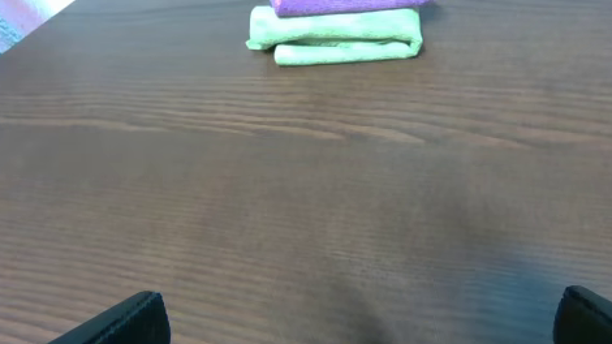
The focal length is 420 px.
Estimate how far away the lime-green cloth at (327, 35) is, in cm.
39.5
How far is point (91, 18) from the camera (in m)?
0.548
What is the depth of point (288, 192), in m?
0.297
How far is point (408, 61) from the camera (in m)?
0.391
